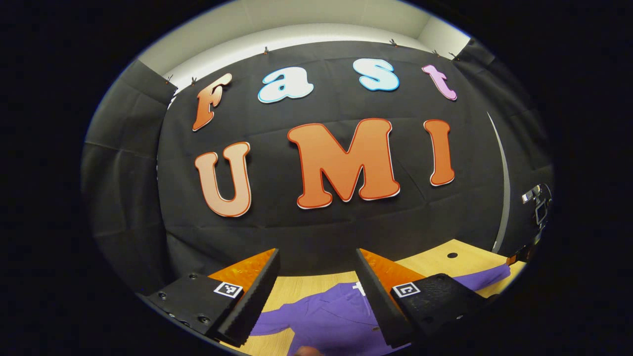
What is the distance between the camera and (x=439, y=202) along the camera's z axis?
0.548m

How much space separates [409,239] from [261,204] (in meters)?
0.653

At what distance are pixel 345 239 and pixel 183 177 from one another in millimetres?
842

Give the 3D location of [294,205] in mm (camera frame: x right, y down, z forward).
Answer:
(-75, 97, 575)

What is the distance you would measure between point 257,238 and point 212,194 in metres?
0.299

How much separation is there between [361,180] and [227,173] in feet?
1.732

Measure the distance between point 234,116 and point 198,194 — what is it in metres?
0.442

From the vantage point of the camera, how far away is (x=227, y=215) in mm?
594

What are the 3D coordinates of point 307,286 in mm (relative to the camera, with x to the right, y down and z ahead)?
(-34, 539, 575)

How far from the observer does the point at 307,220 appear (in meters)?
0.580

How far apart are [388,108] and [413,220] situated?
53.3 cm

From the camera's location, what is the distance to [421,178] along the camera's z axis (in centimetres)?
53.8

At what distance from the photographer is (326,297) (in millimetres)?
464

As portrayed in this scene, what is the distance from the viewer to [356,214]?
560mm

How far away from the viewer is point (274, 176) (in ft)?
1.860

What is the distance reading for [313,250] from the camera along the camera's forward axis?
603mm

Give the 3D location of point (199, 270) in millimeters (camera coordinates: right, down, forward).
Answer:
(-683, 591, 596)

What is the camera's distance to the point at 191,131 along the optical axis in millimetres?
592
